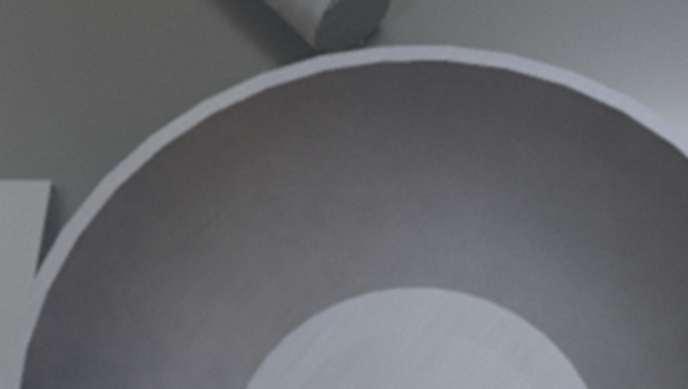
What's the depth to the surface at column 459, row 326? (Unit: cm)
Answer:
Roughly 22.3 cm
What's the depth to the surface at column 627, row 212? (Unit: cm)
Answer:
Roughly 21.0 cm
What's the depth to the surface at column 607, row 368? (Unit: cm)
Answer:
Roughly 21.4 cm
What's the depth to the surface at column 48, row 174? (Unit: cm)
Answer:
Roughly 25.2 cm
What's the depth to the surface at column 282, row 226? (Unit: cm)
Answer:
Roughly 22.3 cm
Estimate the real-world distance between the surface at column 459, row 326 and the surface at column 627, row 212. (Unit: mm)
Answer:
Roughly 37 mm
